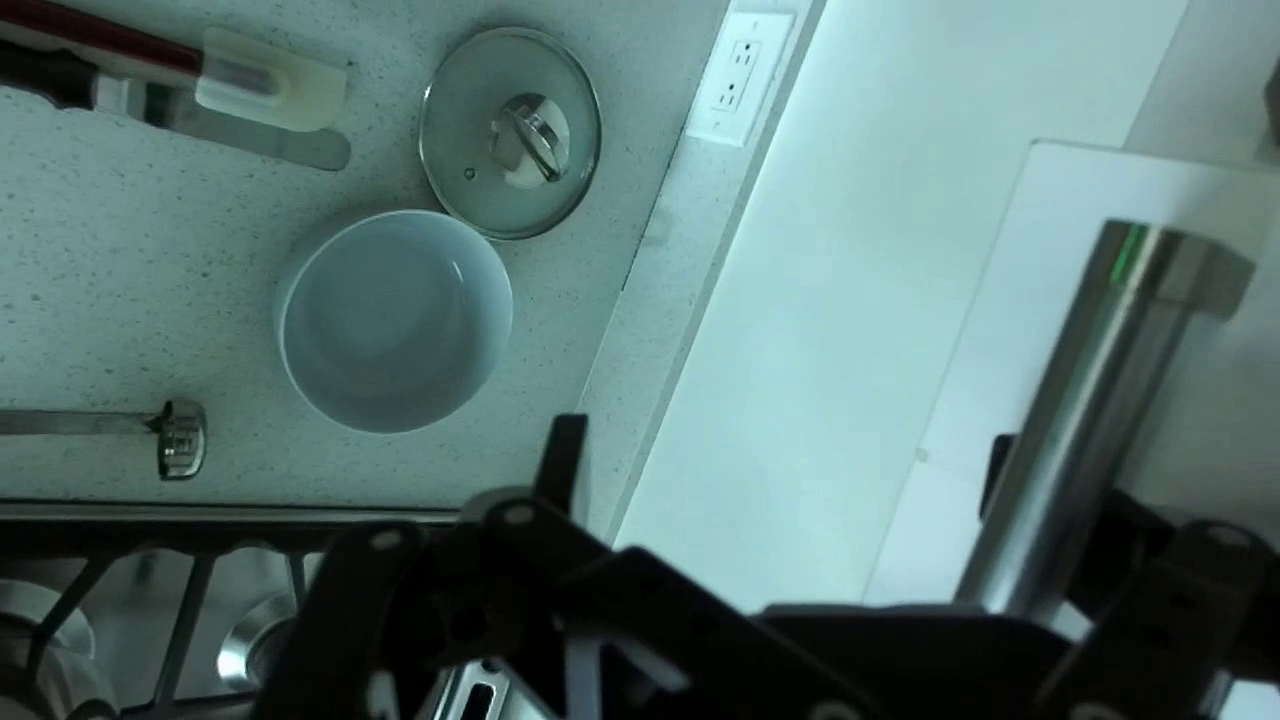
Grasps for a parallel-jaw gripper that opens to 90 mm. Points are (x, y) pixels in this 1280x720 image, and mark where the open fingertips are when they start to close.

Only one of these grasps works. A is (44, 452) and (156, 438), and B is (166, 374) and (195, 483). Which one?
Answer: B

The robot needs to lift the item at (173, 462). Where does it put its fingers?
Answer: [[140, 433], [212, 434]]

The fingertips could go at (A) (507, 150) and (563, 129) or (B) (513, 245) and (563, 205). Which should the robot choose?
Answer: A

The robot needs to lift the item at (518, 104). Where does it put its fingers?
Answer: [[521, 183], [572, 144]]

